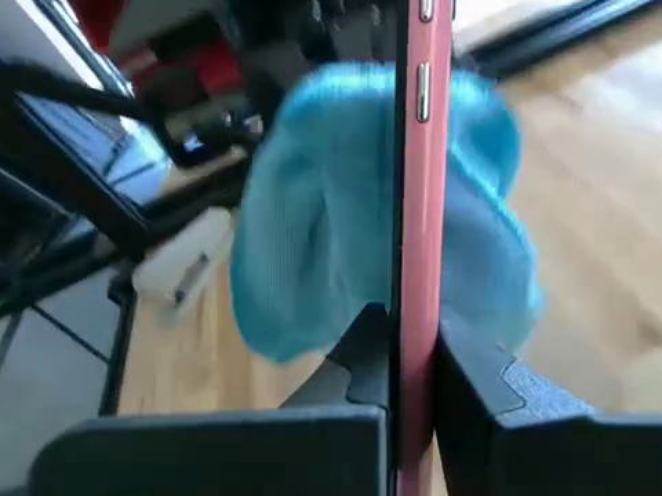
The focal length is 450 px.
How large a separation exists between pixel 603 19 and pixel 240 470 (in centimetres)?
59.4

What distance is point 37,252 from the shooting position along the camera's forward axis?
60.4 cm

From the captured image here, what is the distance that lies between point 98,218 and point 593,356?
485 millimetres

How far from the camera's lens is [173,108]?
238 millimetres

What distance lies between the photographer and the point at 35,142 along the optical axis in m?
0.440

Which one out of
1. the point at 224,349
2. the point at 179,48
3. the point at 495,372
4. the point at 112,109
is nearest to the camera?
the point at 495,372

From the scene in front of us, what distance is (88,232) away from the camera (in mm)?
579

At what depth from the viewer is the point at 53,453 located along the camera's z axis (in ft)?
0.124

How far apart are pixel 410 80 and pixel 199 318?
0.390 meters

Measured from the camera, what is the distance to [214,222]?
1.556 feet

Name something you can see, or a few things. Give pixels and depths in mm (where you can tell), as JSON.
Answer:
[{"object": "cloth", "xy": [333, 207]}, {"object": "thin pink-edged phone", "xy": [418, 164], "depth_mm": 74}]

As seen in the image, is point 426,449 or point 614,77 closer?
point 426,449

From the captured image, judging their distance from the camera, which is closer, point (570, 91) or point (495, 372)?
point (495, 372)

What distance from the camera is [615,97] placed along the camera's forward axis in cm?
39.4

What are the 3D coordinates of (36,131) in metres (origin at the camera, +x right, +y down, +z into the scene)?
(-0.267, -0.106, 0.435)

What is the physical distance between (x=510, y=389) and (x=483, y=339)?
19 millimetres

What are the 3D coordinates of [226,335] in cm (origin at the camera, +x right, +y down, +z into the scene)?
(-8.9, 7.6, 39.7)

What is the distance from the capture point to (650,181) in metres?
0.318
